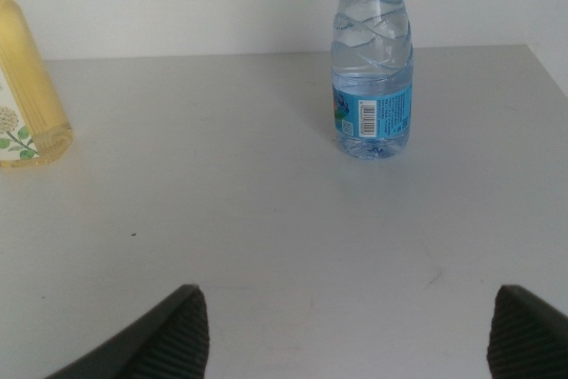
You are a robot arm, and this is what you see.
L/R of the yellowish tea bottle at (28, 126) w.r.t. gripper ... Left.
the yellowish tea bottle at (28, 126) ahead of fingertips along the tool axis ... 301 millimeters.
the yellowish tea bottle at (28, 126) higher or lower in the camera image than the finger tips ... Higher.
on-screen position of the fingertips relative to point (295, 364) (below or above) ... Above.
